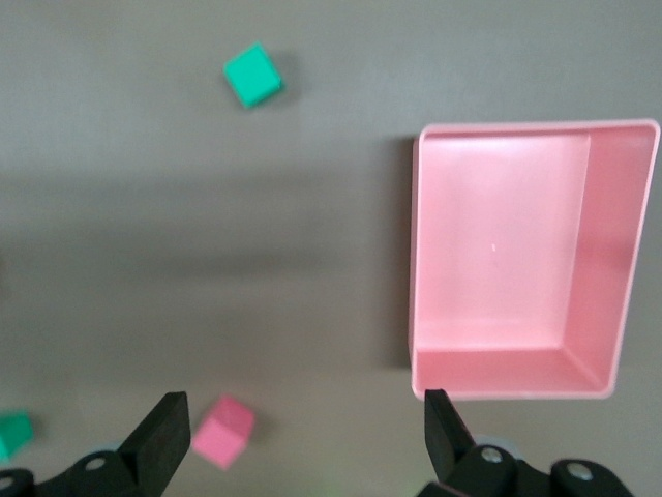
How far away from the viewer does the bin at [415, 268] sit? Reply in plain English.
The estimated depth of the bin at [415, 268] from the camera is 47.0 centimeters.
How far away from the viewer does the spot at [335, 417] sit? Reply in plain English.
The estimated depth of the spot at [335, 417] from the camera is 62.6 centimeters.
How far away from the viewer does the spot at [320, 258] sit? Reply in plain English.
The estimated depth of the spot at [320, 258] from the camera is 55.4 centimeters.
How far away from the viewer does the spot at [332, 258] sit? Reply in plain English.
The estimated depth of the spot at [332, 258] from the camera is 55.3 centimeters.
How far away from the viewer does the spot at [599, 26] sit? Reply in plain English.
The estimated depth of the spot at [599, 26] from the camera is 46.0 centimeters.
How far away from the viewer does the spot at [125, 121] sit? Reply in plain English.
The estimated depth of the spot at [125, 121] from the camera is 51.4 centimeters.
